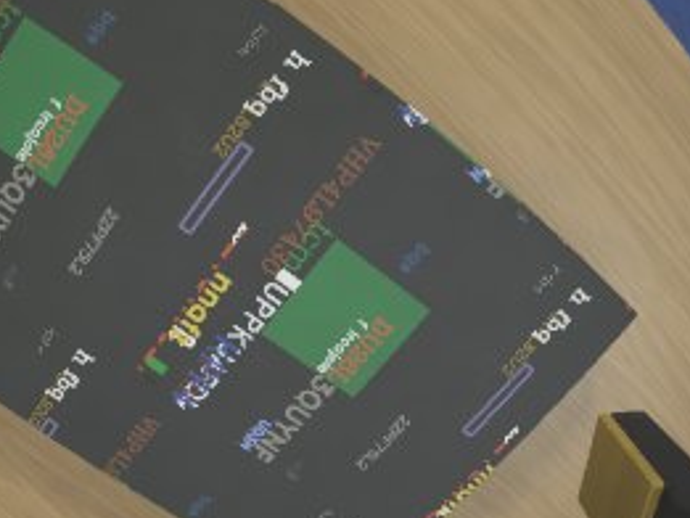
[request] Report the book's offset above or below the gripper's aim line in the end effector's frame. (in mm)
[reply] Up by 6 mm.
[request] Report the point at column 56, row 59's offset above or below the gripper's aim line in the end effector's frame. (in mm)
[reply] Up by 66 mm.
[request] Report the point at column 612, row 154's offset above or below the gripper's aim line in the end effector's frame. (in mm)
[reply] Up by 36 mm.
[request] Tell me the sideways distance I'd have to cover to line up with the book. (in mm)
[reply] Left by 22 mm.
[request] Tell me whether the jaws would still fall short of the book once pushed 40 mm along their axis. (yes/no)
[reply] Yes.
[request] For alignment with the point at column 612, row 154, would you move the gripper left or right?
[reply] Right.
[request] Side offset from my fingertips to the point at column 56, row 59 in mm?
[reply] Left by 68 mm.
